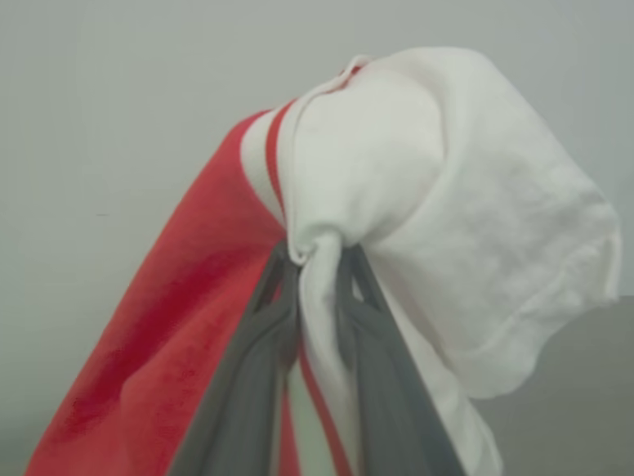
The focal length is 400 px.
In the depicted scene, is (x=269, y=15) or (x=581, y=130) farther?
(x=581, y=130)

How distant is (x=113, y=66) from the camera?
0.353m

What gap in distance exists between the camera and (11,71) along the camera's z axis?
332 millimetres

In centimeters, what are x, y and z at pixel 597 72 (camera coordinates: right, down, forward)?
(38.9, -23.0, 52.0)

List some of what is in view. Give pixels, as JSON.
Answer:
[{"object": "garment", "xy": [436, 185]}]

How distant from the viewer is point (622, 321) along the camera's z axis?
52.6 centimetres

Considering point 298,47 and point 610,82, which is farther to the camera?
point 610,82

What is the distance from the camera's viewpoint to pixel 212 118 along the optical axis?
39.8 centimetres

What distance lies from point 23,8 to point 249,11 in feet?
0.601

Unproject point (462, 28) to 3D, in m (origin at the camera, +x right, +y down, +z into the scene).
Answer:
(0.164, -0.237, 0.433)

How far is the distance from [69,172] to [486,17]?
0.469 meters

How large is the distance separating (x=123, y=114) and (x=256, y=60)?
13.4 centimetres

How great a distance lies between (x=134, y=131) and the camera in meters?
0.381

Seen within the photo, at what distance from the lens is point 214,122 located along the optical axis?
1.311ft

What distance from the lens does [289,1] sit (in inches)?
14.60

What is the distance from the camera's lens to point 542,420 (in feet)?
1.210

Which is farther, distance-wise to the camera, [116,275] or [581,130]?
[581,130]

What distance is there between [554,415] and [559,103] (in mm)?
398
